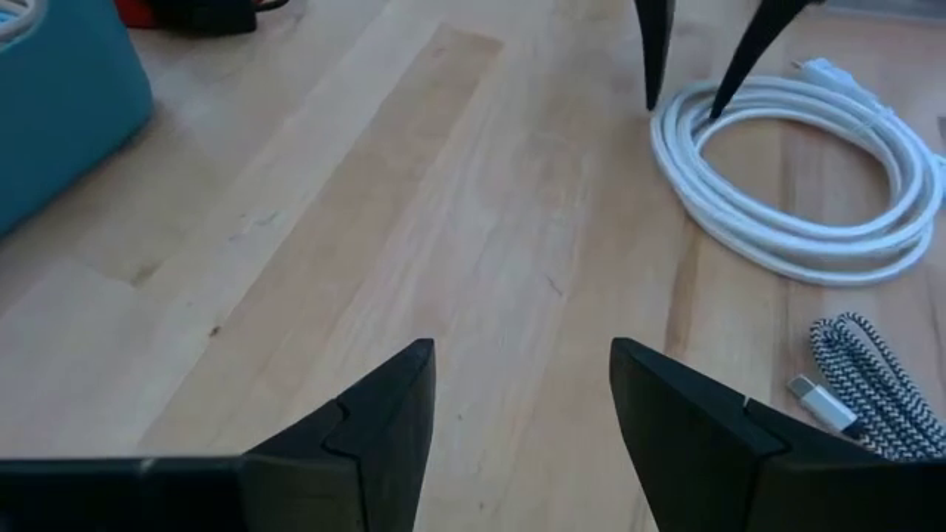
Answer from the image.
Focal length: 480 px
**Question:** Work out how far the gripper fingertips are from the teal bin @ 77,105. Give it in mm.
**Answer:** 256

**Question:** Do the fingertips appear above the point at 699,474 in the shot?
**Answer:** yes

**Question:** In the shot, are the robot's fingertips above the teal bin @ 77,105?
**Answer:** no

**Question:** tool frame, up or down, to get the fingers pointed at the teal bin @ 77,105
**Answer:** up

